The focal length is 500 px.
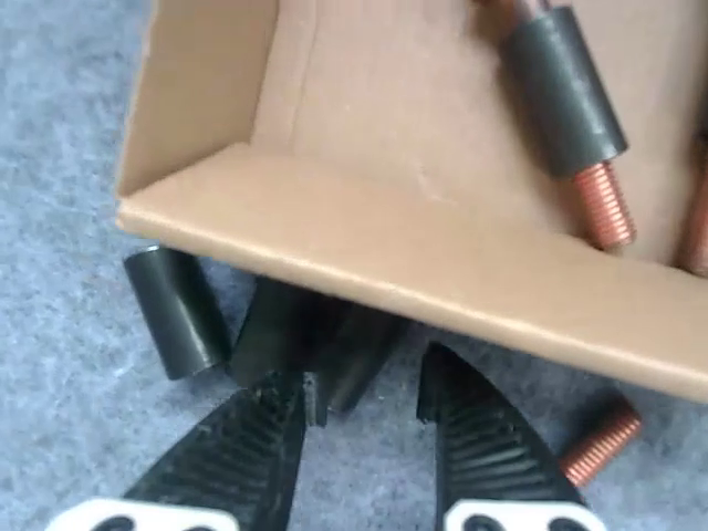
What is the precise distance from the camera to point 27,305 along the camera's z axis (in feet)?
0.491

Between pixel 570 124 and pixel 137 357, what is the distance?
131mm

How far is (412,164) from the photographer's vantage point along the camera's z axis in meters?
0.130

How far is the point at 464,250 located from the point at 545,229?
0.123ft

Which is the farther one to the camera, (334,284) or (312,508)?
(312,508)

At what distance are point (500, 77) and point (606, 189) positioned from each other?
38 millimetres

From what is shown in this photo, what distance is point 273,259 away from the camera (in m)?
0.083

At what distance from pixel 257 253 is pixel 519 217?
73 mm

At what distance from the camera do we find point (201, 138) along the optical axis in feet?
0.358

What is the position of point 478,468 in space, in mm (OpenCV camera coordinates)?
(19, 35, 86)

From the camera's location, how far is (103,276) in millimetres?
146

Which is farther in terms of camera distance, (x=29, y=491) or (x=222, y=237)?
(x=29, y=491)

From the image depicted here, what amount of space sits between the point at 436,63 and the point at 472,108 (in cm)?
1.5

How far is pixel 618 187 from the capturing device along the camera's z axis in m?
0.116

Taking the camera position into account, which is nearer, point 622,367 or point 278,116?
point 622,367

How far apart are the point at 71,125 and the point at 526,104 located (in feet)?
0.408

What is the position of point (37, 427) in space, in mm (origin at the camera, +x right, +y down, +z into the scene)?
(-101, 50, 153)

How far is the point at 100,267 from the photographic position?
0.146 meters

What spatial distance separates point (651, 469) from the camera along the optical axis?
0.430 ft

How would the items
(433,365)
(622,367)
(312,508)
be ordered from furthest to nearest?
(312,508) > (433,365) > (622,367)

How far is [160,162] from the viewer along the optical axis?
0.096 m

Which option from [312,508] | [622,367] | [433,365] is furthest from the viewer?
[312,508]

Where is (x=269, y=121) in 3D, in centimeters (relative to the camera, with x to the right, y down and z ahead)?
(-2.6, -3.9, 13.3)
